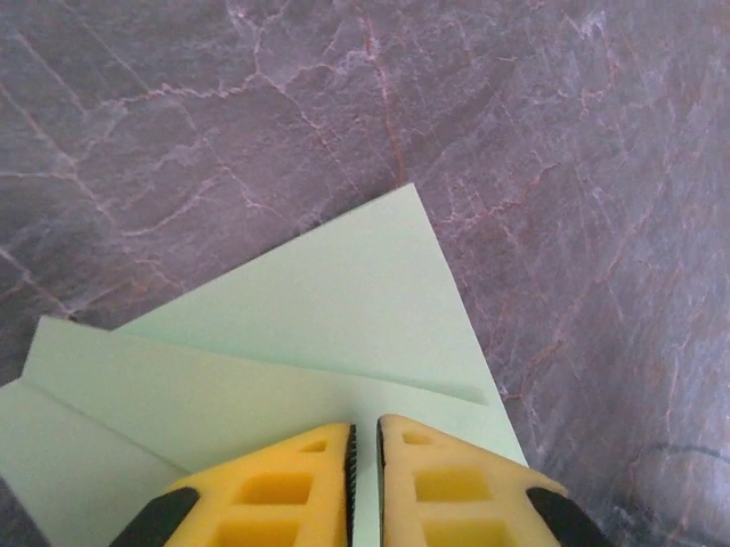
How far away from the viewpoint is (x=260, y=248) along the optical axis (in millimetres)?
90

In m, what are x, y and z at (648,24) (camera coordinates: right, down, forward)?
(0.143, -0.124, 0.219)

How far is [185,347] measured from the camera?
0.263 feet

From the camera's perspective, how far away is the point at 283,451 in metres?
0.077

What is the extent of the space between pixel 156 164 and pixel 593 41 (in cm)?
18.5

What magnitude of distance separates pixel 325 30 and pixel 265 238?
5.0 centimetres

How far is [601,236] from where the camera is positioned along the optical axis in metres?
0.184

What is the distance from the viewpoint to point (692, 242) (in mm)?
257

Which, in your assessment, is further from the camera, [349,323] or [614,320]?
[614,320]

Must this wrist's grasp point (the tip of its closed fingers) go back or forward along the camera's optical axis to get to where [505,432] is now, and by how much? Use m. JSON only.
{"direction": "forward", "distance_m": 0.046}

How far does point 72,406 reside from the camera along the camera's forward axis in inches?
2.74

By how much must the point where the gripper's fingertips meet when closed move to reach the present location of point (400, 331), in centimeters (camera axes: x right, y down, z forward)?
(0.9, -2.1, 1.7)

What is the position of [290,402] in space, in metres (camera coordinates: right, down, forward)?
(-0.014, 0.026, 0.092)

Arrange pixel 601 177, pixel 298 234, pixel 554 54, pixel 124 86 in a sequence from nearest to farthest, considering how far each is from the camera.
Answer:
pixel 124 86, pixel 298 234, pixel 554 54, pixel 601 177

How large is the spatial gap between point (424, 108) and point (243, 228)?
63 millimetres

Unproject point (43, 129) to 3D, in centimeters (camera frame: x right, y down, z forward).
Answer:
(-4.8, -2.2, 6.8)

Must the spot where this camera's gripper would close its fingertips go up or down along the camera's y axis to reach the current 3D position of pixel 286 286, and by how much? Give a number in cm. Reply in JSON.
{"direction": "up", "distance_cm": 3.2}

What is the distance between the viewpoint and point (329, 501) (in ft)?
0.212

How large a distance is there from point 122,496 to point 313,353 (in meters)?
0.042

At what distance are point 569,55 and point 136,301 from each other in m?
0.175

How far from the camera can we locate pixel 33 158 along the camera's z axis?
0.067 m

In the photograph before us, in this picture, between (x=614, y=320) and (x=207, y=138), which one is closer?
(x=207, y=138)

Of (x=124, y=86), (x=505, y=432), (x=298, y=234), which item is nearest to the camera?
(x=124, y=86)

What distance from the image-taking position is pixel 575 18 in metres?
0.173

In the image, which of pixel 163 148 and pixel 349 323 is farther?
pixel 349 323

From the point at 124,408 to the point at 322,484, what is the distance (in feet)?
0.116

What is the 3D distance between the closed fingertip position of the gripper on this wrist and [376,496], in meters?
0.021
